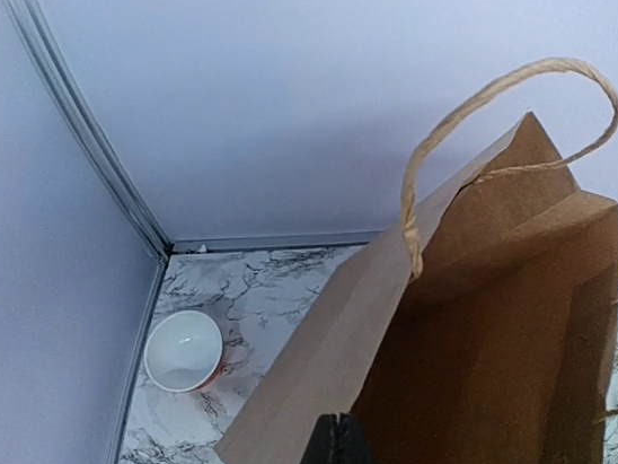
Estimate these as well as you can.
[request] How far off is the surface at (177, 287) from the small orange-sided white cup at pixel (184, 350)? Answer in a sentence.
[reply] My estimate is 134 mm.
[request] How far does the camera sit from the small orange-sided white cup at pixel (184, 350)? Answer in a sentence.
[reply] The depth is 505 mm.
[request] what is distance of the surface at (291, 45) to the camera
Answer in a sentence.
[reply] It's about 396 mm away.
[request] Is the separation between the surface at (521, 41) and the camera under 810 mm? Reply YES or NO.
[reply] YES
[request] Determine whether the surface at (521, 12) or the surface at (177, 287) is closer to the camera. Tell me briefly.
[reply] Going with the surface at (521, 12).
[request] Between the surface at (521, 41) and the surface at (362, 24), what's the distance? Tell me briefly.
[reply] ~185 mm
